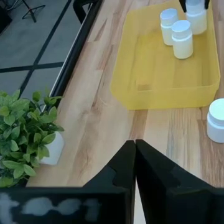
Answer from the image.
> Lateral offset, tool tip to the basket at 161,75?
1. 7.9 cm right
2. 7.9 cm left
1. 7.9 cm right
